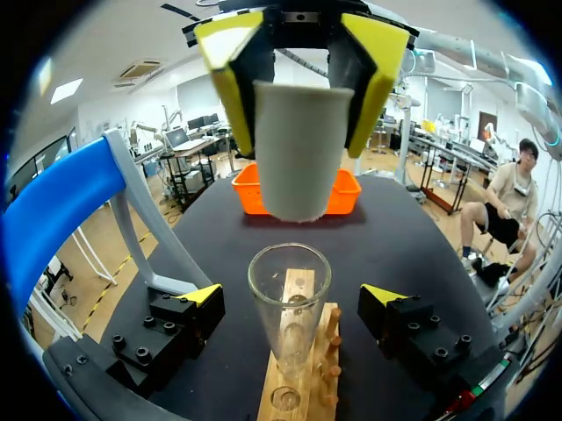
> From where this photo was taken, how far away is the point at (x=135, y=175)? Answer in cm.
~14.6 cm.
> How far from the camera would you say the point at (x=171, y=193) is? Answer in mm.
~2334 mm.
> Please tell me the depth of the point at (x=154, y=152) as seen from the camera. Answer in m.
~2.301 m.
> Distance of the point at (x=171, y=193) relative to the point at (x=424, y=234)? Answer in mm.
~2889 mm.
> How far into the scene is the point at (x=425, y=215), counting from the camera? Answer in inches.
~16.3 in.
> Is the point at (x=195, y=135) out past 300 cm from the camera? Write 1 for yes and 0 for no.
1
